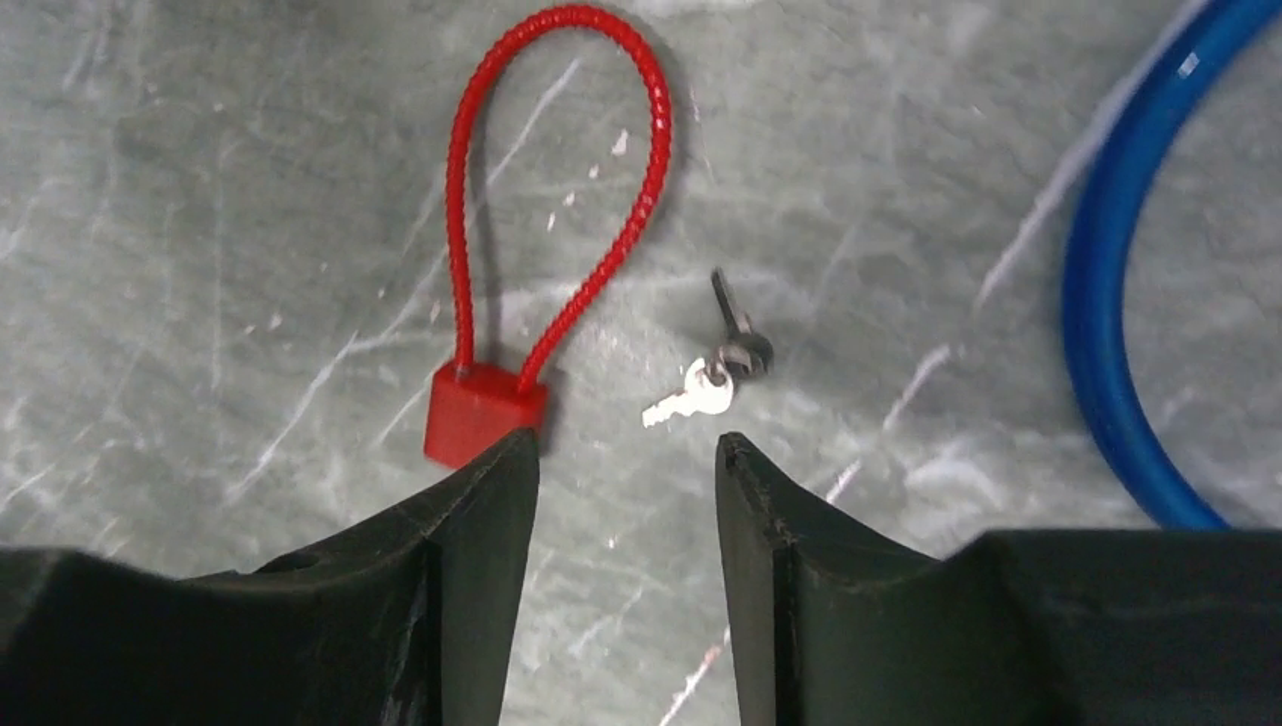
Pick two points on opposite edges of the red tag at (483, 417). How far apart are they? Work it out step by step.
Physical size ≈ 3.5 cm
Endpoints: (428, 410), (542, 425)
Size in pixels = √((542 − 428)² + (425 − 410)²) = 115 px
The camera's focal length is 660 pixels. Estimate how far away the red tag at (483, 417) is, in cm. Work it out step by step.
Distance = focal length × physical size / size in pixels = 660 × 3.5 / 115 = 20.1 cm
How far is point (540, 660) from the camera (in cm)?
25.1
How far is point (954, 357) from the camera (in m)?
0.171
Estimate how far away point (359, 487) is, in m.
0.249
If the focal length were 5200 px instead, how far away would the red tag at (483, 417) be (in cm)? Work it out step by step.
Distance = focal length × physical size / size in pixels = 5200 × 3.5 / 115 = 158.3 cm
